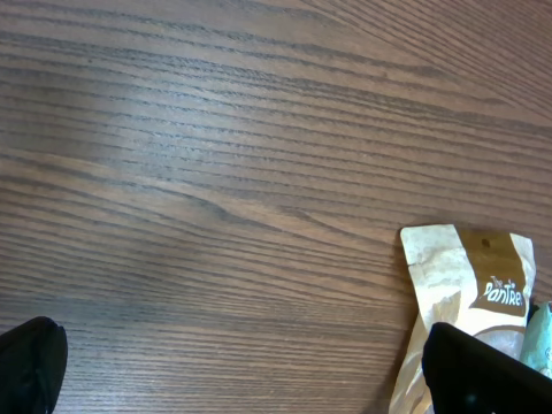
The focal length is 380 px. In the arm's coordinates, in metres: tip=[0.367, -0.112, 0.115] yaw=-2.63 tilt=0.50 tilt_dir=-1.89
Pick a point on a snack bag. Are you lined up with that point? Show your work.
Snack bag: pixel (472, 266)
Going straight down, the gripper lands at: (155, 240)
Offset right in the picture ~ 0.211 m
Offset up in the picture ~ -0.026 m
Picture right, in the arm's axes = (cos(yaw), sin(yaw)) = (cos(-2.63), sin(-2.63)) = (-0.872, -0.490)
Picture up, in the arm's axes = (-sin(yaw), cos(yaw)) = (0.490, -0.872)
Move = offset right * picture right + offset up * picture up = 0.211 * (-0.872, -0.490) + (-0.026) * (0.490, -0.872) = (-0.197, -0.081) m
Goal = tip + move = (0.367, -0.112) + (-0.197, -0.081) = (0.170, -0.193) m
Distance to move = sqrt((-0.197)**2 + (-0.081)**2) = 0.213 m
Lined up (within 0.02 m)? 0.213 >= 0.02, so no
